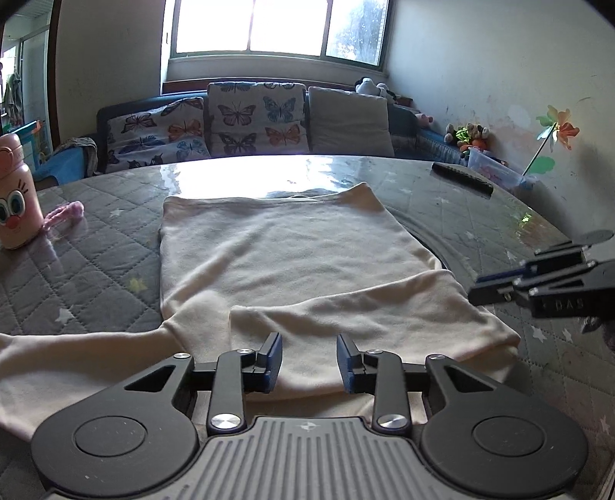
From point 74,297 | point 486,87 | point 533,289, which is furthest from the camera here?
point 486,87

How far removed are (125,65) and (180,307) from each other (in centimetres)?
195.6

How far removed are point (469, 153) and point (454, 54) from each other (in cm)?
95.2

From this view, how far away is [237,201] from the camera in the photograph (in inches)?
13.50

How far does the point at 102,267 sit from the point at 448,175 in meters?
0.70

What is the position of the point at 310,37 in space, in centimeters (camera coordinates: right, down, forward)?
(0.0, -217.8, 202.1)

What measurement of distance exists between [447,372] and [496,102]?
2.14m

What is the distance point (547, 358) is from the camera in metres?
0.20

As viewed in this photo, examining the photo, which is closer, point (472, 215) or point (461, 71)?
point (472, 215)

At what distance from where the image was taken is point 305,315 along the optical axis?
212 millimetres

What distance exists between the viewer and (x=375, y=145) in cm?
179.7

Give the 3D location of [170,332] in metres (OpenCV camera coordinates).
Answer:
(-0.092, 0.041, 0.169)

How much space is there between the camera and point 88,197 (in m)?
0.35

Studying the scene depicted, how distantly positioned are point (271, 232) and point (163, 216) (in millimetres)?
143

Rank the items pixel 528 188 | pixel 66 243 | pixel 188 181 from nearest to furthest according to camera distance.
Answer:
1. pixel 66 243
2. pixel 188 181
3. pixel 528 188

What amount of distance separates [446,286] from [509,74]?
200.7 centimetres

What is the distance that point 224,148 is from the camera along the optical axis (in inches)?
59.70

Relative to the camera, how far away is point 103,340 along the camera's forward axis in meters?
0.16

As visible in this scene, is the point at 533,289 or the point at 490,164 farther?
the point at 490,164

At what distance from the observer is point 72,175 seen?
958mm

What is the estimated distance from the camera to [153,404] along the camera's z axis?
6.2 centimetres

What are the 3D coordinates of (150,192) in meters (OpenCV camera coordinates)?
(-0.239, -0.117, 0.369)

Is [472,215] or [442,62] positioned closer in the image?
[472,215]
